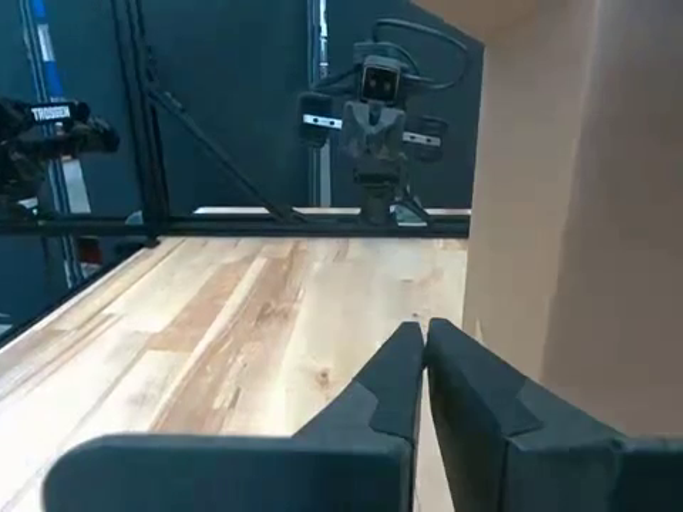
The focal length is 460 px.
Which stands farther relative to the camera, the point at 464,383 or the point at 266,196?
the point at 266,196

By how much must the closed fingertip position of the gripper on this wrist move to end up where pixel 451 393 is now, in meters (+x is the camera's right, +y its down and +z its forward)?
(0.000, 0.005, -0.028)

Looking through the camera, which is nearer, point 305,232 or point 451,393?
point 451,393

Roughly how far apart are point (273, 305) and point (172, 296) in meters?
0.128

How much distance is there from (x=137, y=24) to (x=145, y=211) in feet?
0.911

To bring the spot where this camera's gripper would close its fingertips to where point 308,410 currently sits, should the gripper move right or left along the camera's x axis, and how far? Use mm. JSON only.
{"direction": "left", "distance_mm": 45}

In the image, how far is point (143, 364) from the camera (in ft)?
1.433

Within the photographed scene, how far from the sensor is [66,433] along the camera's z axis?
355 millimetres

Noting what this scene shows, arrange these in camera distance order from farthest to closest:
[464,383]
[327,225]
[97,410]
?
[327,225] > [97,410] > [464,383]

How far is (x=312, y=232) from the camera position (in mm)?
794

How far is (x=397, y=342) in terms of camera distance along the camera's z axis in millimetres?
90

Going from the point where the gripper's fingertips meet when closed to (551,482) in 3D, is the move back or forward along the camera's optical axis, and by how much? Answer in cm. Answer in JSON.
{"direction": "back", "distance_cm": 6.2}

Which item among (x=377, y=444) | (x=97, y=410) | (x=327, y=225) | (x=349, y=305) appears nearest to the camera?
(x=377, y=444)

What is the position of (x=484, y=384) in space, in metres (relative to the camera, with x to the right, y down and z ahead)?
(0.022, 0.020, 0.070)

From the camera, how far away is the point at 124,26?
682 millimetres

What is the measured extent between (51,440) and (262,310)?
0.232 m

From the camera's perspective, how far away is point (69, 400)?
1.282 feet

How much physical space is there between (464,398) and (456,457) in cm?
1.3

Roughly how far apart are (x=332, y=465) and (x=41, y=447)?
0.391m

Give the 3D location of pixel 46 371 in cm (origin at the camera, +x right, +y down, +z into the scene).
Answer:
(-26.2, 10.3, 42.9)

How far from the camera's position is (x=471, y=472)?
71mm

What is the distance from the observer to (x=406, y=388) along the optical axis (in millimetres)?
70

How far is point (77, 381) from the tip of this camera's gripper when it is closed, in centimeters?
40.2

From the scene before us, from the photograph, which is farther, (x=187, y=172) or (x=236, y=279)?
(x=187, y=172)

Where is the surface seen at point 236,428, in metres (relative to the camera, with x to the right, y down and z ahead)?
(-0.078, 0.130, 0.353)

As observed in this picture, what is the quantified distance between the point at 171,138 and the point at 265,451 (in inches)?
32.77

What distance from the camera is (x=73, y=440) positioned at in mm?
347
